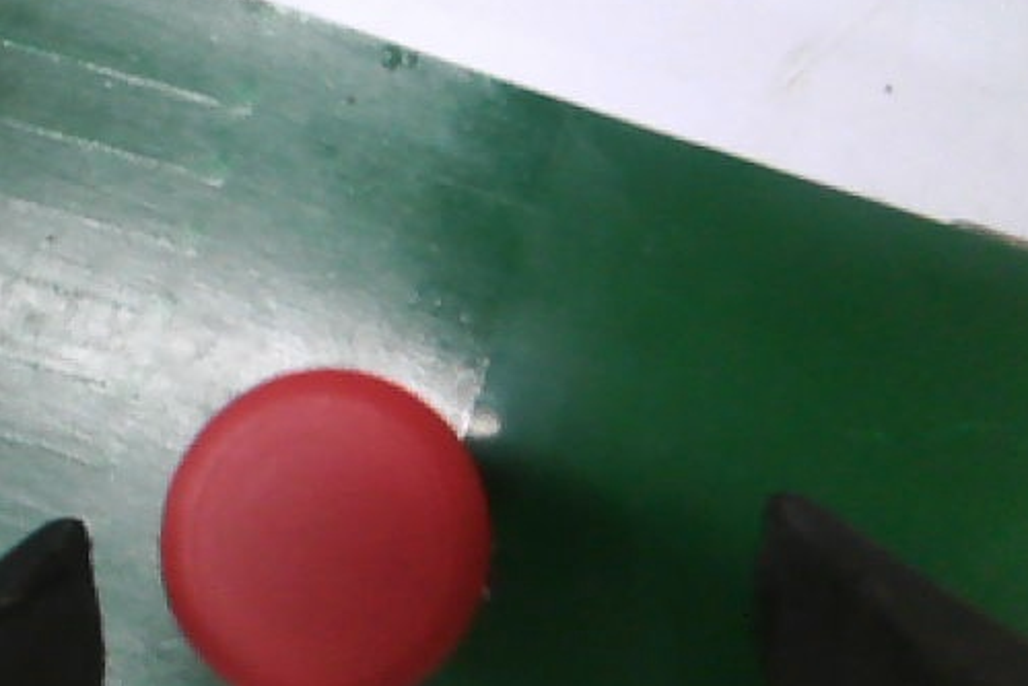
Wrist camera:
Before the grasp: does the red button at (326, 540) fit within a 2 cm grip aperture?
No

